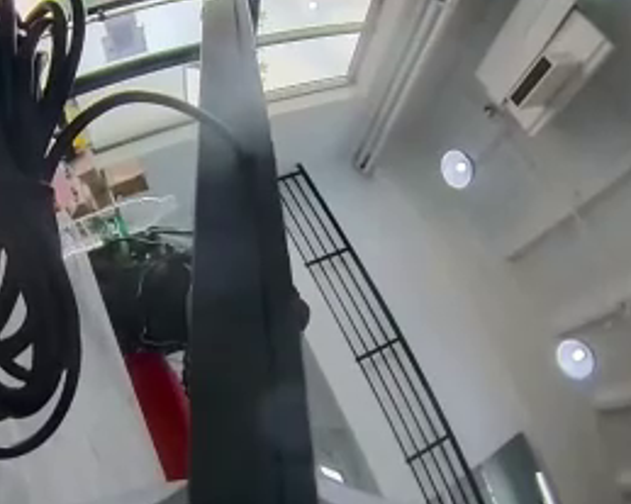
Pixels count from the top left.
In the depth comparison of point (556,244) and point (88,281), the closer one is point (88,281).
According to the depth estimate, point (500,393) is 5.22 m from the camera.
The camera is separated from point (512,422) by 5.07 m.
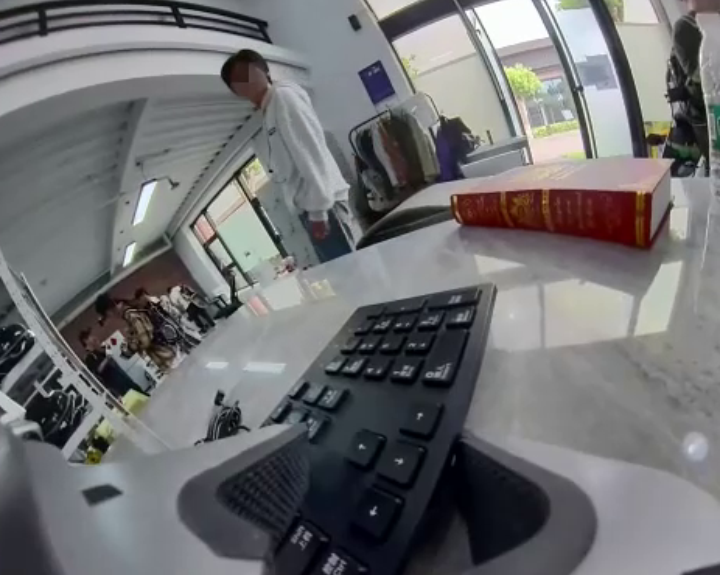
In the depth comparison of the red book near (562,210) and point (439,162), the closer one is the red book near (562,210).
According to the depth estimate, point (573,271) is 0.16 m from the camera.
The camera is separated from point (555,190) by 0.20 m.
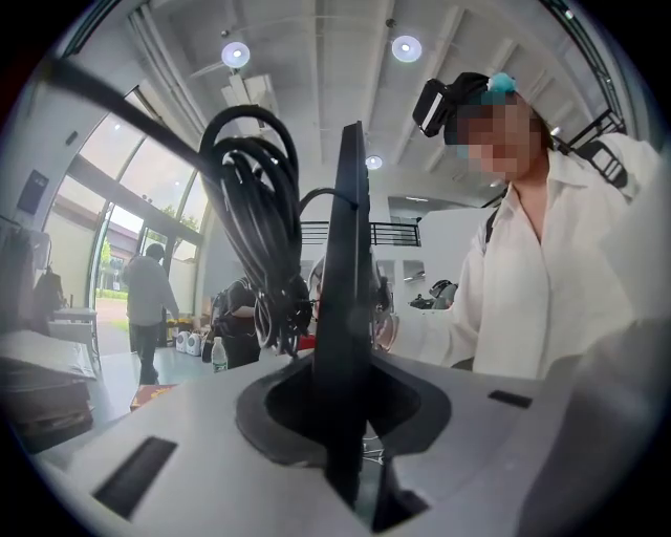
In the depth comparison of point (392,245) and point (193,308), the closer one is point (193,308).
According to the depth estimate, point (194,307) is 3.10 m from the camera.
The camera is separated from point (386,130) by 4.10 m.
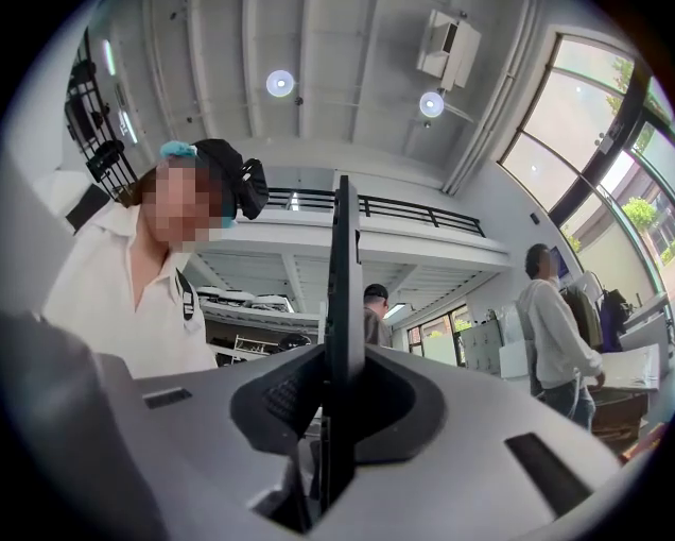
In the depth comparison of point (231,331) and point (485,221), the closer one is point (485,221).
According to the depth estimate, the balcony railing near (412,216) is 2.74 m from the camera.
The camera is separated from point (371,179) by 3.48 m.
